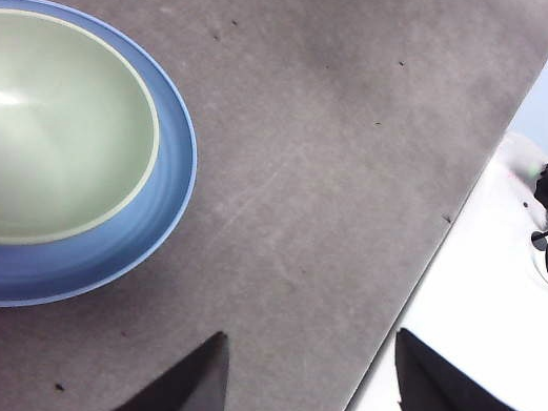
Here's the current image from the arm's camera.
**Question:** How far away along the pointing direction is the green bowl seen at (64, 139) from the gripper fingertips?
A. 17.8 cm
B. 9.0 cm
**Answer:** A

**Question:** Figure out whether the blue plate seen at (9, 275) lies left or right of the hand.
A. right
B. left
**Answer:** B

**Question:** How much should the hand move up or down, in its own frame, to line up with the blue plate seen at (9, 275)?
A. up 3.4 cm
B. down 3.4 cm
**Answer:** B

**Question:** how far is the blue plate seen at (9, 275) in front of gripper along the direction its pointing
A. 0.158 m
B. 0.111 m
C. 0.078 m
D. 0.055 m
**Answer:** B

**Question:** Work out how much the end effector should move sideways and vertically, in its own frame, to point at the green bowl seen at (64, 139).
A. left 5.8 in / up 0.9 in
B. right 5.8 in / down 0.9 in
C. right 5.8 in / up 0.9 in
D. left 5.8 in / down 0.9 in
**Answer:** A

